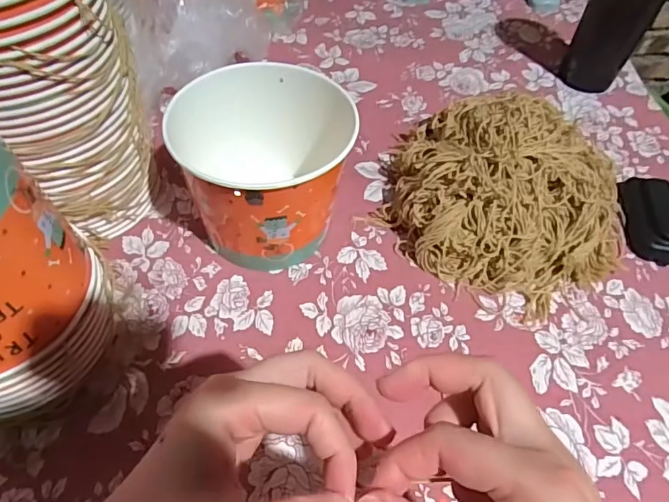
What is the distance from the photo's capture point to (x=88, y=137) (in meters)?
0.396

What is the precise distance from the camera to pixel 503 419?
213mm

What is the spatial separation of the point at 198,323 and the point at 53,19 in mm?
265

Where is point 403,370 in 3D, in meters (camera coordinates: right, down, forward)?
(0.032, 0.056, 0.232)

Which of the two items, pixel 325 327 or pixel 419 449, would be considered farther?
pixel 325 327

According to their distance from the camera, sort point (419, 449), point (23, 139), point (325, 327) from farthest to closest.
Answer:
point (325, 327) → point (23, 139) → point (419, 449)

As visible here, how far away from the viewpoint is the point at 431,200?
48.0 centimetres

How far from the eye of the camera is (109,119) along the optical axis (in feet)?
1.332

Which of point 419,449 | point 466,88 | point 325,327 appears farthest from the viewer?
point 466,88

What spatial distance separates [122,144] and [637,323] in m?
0.501

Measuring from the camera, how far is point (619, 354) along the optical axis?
0.450 meters

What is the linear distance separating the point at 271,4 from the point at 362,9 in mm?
157

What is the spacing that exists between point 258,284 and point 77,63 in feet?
0.793

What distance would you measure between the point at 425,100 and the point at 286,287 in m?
0.346

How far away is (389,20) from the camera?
2.558 feet

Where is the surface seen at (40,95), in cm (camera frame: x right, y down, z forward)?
(-22.3, -11.8, 35.0)

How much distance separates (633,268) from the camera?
1.664 ft

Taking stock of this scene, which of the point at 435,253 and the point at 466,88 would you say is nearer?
the point at 435,253

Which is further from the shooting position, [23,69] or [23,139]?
[23,139]

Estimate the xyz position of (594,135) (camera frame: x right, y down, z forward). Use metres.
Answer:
(0.319, -0.143, 0.631)

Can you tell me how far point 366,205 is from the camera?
0.537 metres

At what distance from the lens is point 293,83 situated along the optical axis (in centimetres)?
46.9

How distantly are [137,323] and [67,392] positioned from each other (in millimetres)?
80
